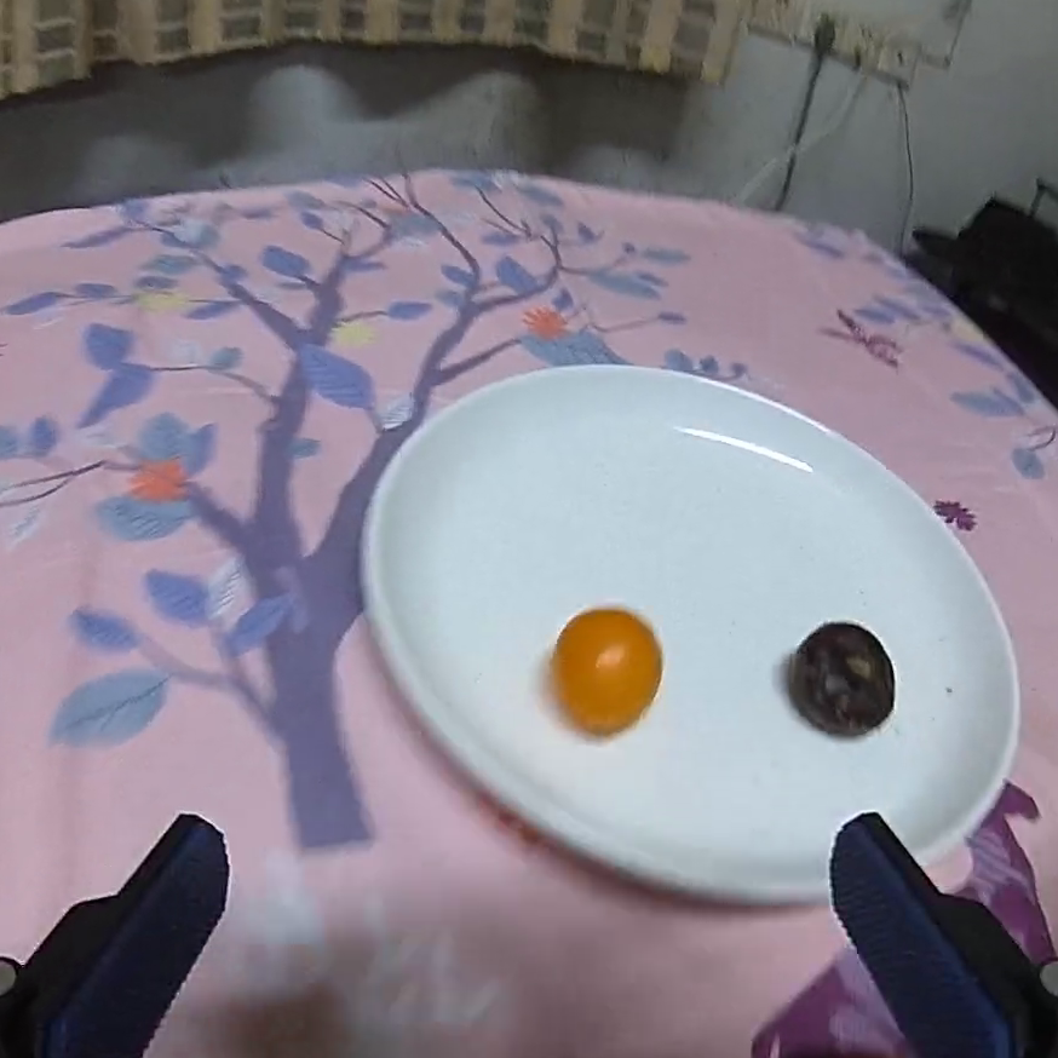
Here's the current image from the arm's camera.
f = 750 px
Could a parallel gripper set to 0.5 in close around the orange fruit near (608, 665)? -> no
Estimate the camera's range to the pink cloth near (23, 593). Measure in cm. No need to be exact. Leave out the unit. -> 24
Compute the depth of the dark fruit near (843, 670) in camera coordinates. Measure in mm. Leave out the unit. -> 247
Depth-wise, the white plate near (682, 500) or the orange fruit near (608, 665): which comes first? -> orange fruit
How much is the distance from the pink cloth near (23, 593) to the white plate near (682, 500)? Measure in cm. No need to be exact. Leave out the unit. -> 28
